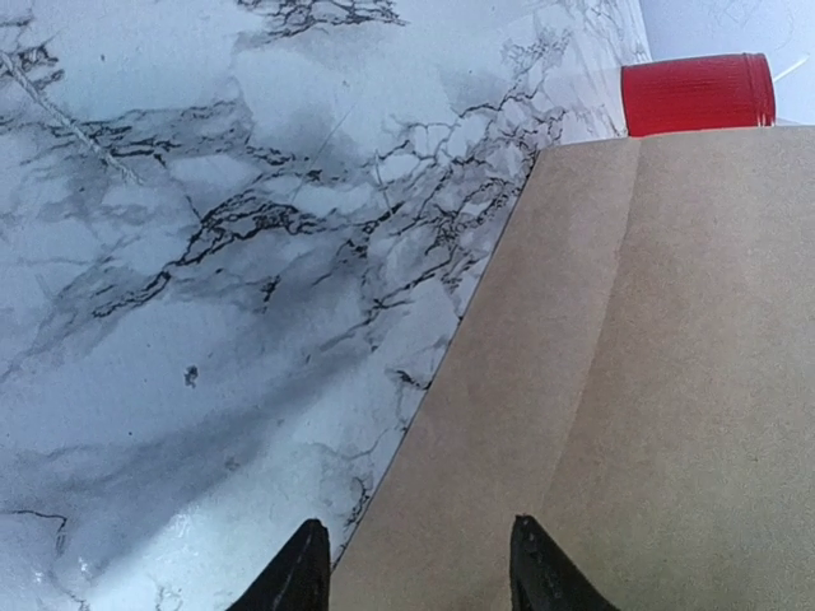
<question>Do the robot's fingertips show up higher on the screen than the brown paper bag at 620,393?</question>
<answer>No.</answer>
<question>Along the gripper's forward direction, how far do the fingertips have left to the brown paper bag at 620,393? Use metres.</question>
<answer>It's 0.037 metres.</answer>
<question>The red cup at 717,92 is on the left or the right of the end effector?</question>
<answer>Right, no doubt.</answer>
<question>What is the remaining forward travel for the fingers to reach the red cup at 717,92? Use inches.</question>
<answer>11.3 inches more.</answer>
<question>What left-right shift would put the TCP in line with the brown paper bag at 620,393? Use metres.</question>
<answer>Around 0.062 metres right.</answer>
